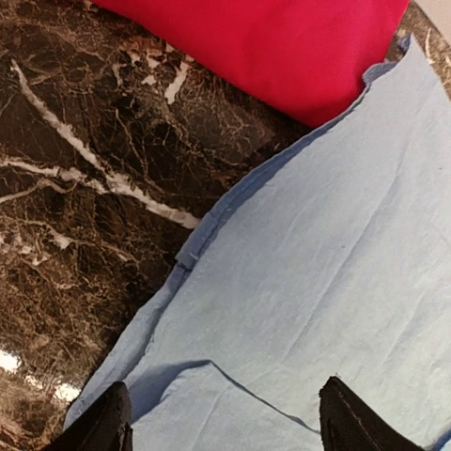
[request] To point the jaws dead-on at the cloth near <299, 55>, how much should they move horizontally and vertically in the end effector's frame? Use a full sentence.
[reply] Aligning the claw with the cloth near <299, 55> in the gripper's frame takes 40mm to the right and 109mm up.
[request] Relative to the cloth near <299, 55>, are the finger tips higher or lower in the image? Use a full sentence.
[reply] In the image, the finger tips appear lower than the cloth near <299, 55>.
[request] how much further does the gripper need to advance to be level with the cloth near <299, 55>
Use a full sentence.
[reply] The gripper's remaining advance to be level with the cloth near <299, 55> is 116mm.
